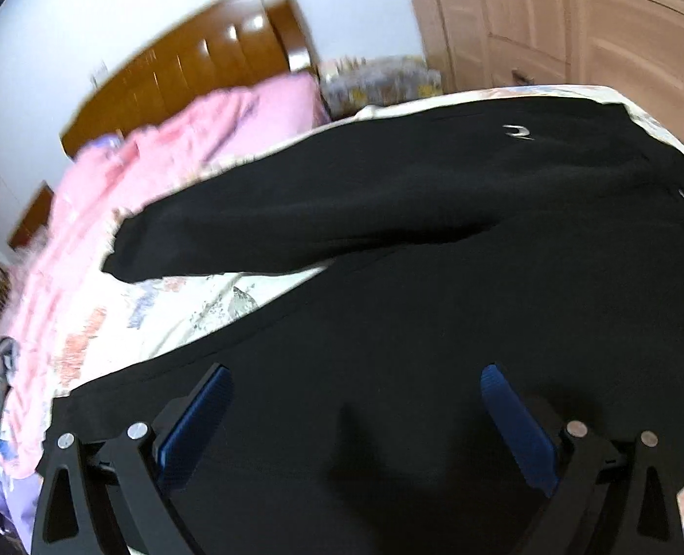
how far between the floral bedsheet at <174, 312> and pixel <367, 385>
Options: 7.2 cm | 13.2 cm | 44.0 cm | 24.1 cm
24.1 cm
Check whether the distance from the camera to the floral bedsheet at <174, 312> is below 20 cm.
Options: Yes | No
No
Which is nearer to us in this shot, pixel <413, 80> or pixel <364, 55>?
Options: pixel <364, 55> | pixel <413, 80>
pixel <413, 80>
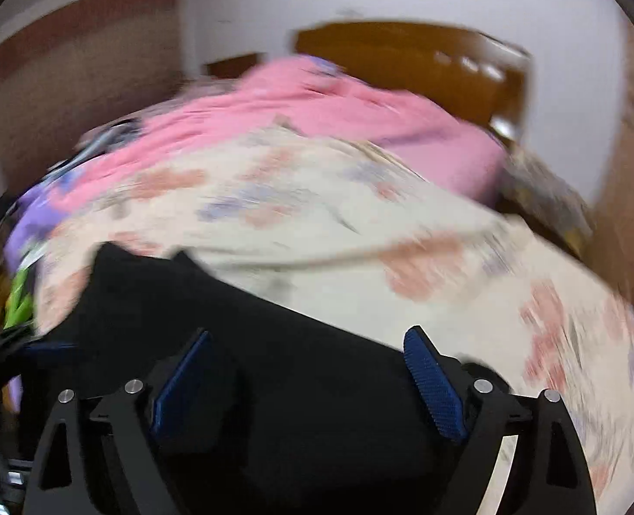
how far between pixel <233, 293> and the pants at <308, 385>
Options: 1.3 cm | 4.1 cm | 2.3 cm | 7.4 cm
7.4 cm
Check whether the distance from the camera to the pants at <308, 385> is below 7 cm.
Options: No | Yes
No
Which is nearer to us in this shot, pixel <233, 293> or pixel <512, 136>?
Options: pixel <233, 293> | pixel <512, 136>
pixel <233, 293>
